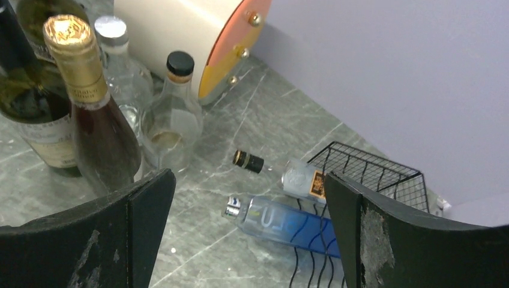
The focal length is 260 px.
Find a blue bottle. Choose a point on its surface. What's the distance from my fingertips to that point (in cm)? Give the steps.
Where the fingertips would meet: pixel (249, 175), depth ≈ 14.9 cm
Blue bottle: pixel (281, 222), depth ≈ 41.4 cm
Forward = object depth − fingertip depth = 41.4 − 14.9 = 26.5 cm
Right of the fingertips ≈ 4.2 cm
Down from the fingertips ≈ 10.8 cm
Distance = √(forward² + right² + down²) = √(26.5² + 4.2² + 10.8²) = 28.9 cm
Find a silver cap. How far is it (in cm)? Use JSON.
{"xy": [110, 26], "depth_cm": 28.9}
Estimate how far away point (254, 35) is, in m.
0.514
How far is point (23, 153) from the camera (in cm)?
40.6
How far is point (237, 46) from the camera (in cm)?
45.0
